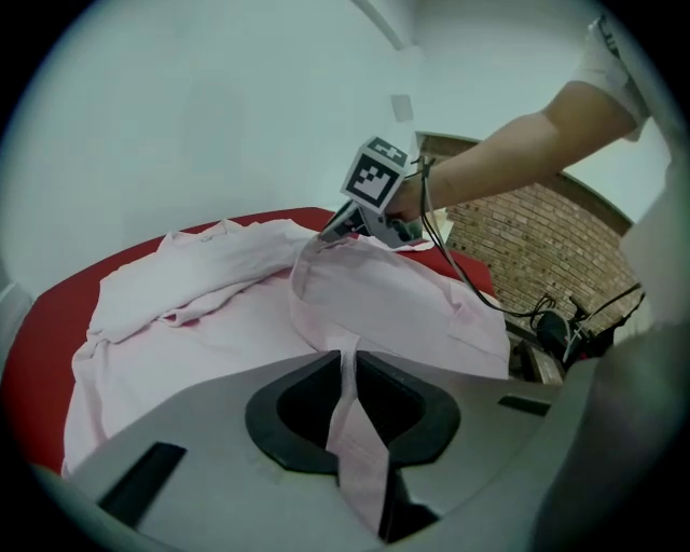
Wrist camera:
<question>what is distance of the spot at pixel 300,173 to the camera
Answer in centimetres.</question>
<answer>66 cm</answer>
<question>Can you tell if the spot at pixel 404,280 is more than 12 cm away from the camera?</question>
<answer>yes</answer>
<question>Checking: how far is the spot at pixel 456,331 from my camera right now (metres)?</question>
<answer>0.18 m</answer>
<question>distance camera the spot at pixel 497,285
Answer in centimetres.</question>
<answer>112 cm</answer>
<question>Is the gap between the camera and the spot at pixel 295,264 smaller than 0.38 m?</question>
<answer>yes</answer>
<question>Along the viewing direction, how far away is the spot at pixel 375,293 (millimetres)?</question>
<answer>232 mm</answer>
